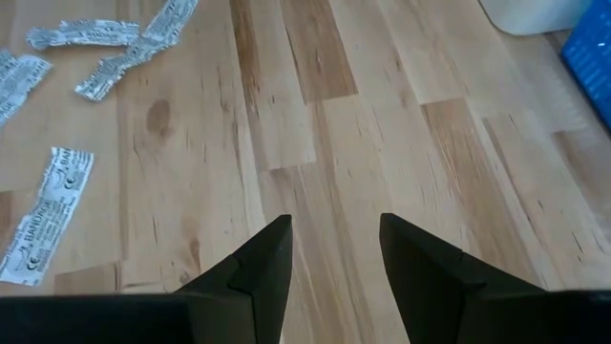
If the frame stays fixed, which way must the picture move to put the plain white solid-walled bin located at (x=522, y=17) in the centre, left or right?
Left.
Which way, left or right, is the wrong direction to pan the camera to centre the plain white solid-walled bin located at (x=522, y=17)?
Left.
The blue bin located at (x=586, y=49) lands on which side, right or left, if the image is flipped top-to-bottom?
Right.
